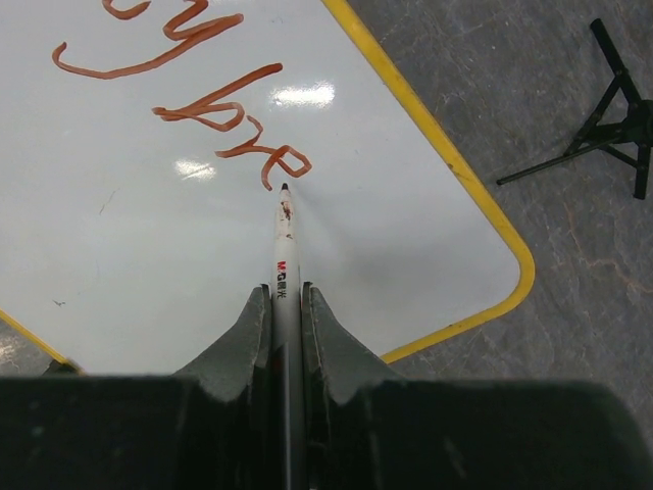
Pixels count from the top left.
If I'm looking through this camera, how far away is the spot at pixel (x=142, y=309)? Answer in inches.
It's 9.7 in away.
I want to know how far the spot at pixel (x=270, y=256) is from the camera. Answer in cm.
I'd say 21.3 cm.
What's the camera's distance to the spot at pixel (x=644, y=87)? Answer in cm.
Estimated at 47.9 cm.
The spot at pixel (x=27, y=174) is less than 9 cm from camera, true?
Nope
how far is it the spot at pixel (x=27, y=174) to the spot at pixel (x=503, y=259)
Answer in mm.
My estimate is 227 mm.
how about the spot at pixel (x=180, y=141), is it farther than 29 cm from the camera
Nope
